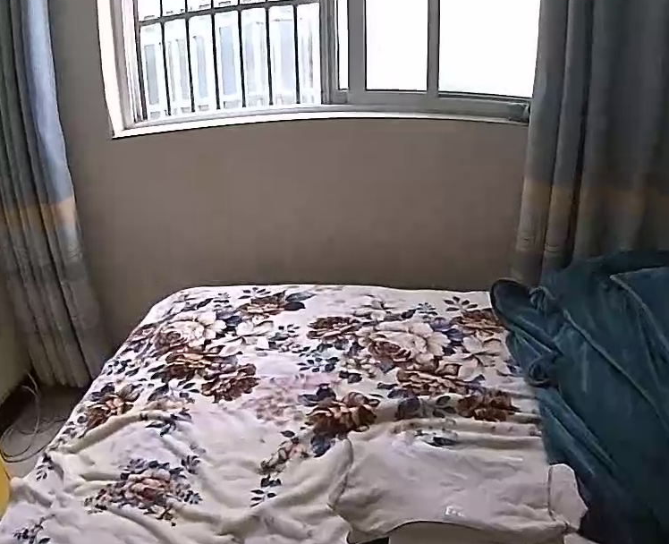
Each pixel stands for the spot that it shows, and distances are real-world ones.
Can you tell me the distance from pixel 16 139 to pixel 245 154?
0.790 m

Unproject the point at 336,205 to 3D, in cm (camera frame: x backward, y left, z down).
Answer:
(-172.7, -0.6, -21.2)

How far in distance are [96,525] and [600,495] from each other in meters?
0.838

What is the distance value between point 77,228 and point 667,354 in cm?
176.1

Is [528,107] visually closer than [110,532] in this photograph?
No

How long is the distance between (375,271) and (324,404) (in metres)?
0.787

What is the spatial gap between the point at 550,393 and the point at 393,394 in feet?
1.058

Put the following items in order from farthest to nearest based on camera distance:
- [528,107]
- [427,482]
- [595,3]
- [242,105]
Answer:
1. [242,105]
2. [528,107]
3. [595,3]
4. [427,482]

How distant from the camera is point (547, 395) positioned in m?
1.015

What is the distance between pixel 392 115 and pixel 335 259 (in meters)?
0.501

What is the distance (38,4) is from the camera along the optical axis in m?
1.459

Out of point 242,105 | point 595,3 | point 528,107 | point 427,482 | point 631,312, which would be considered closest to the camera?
point 427,482

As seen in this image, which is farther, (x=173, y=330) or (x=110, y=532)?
(x=173, y=330)

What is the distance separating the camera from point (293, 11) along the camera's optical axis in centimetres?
176.8

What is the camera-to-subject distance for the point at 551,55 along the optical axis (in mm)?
1393

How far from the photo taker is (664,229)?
1476mm

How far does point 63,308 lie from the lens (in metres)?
1.799

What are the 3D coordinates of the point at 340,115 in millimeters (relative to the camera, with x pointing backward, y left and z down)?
(-1629, -12, -480)

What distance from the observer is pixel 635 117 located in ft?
4.567

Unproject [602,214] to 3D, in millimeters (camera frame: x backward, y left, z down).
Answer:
(-1512, -792, -207)

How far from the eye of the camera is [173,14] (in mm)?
1804

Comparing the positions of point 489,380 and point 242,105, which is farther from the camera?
point 242,105

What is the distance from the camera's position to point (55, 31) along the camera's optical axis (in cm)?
162.2
